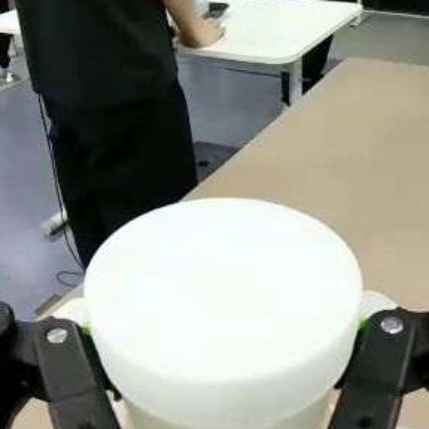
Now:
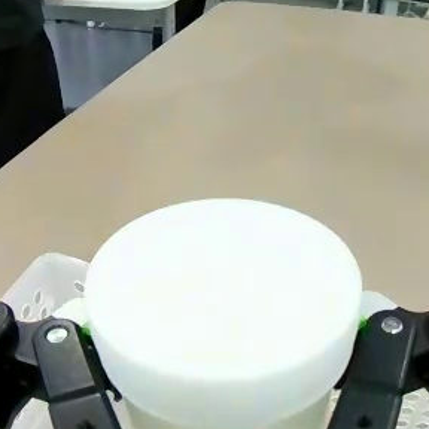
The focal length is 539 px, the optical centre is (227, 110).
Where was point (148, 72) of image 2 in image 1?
[272, 141]
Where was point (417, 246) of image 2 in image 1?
out of view
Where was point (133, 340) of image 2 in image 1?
on the gripper
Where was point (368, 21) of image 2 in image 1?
out of view
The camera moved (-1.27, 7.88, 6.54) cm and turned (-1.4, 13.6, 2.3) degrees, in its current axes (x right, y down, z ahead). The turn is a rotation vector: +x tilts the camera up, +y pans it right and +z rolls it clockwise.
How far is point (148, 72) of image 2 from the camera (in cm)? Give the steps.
In image 1: (272, 141)
Lens distortion: small
Corrected for the turn = (272, 141) rotated by (1.4, -13.6, -2.3) degrees = (144, 129)
Shift in y = 129 - 72 = 57 px
Pixels from centre = 129 - 110 = 19 px
Depth = (focal length · move down - pixels from centre · move ahead) / shift = (539 · 7.88 - 19 · 6.54) / 57 = (4247.32 - 124.26) / 57 = 4123.06 / 57 = 72.3 cm
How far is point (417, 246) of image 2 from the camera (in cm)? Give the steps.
In image 1: out of view, so can't triangulate
Depth ≈ 39.7 cm
